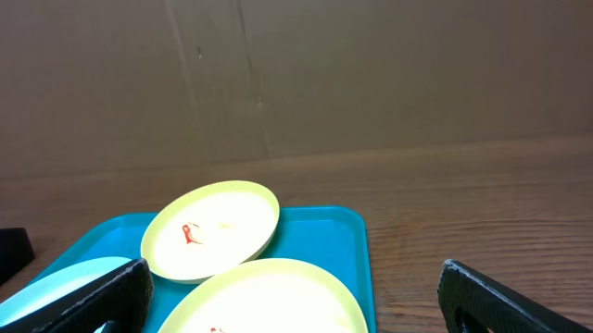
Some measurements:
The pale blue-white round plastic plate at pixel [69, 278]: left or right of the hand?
left
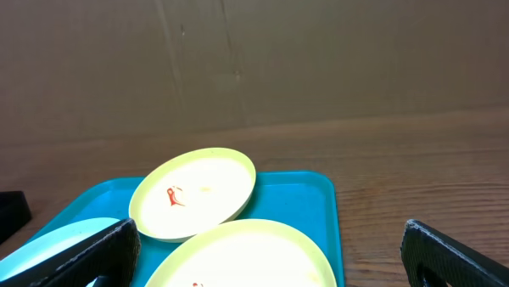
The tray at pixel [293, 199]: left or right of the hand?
right
